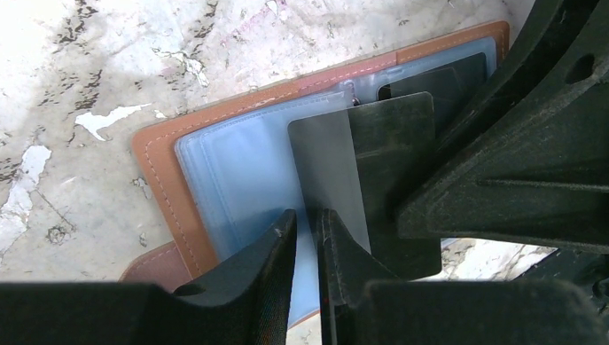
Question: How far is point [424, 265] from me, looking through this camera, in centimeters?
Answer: Approx. 17.0 centimeters.

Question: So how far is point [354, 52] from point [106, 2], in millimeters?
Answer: Approx. 83 millimeters.

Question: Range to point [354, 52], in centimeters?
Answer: Approx. 14.6 centimeters.

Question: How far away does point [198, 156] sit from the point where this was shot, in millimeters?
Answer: Approx. 129 millimeters.

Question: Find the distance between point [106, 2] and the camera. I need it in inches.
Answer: Approx. 4.4 inches.

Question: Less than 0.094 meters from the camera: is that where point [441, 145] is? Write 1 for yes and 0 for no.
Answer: 0

